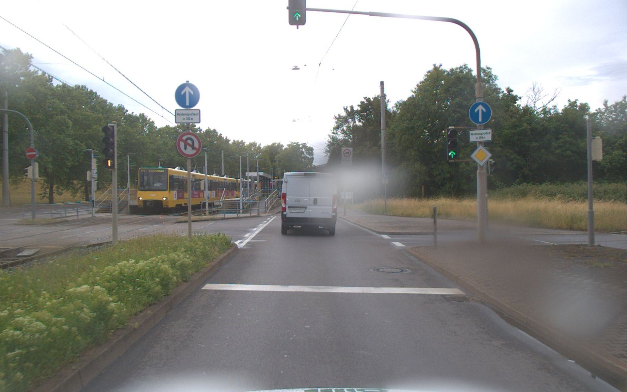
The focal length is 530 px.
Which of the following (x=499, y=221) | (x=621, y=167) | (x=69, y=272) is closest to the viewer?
(x=69, y=272)

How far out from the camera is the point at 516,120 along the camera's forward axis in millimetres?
45136

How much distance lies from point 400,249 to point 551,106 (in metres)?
38.7

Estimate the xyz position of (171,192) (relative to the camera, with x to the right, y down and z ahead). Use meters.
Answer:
(-11.67, -0.03, 41.75)

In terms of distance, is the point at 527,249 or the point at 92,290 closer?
the point at 92,290

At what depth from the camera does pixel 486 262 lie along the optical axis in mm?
10884

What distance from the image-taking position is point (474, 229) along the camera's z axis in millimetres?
20701

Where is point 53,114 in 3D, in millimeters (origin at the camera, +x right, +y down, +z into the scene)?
(-31939, -8984, 63440)

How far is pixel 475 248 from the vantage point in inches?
529

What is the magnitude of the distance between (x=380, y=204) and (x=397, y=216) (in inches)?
344

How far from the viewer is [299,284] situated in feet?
28.0

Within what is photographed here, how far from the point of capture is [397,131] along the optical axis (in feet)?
164

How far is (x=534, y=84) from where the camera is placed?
49.5m

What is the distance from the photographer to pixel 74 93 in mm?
75519

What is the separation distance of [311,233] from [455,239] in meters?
4.93

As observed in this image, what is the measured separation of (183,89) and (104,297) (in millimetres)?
8296

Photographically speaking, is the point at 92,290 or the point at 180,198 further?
the point at 180,198

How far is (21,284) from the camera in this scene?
6.39m

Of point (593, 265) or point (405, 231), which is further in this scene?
point (405, 231)

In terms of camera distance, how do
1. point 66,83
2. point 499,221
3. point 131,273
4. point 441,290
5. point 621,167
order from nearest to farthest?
point 131,273 < point 441,290 < point 499,221 < point 621,167 < point 66,83

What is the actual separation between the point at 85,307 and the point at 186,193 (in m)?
43.2

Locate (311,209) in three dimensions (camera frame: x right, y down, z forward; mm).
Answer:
(-251, 560, 18312)

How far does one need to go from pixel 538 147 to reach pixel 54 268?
47745 millimetres
